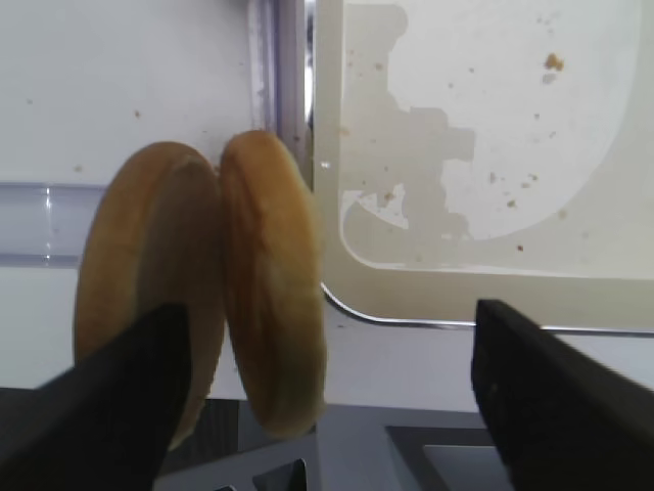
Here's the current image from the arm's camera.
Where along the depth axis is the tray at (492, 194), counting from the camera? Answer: 18.8 centimetres.
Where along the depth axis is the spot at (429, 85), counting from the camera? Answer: 17.6 centimetres.
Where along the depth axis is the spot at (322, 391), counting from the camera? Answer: 12.4 centimetres.
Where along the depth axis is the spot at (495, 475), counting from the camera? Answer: 41.3 centimetres.
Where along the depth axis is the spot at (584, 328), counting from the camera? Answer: 18.0 centimetres.
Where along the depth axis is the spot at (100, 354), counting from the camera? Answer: 9.2 centimetres.
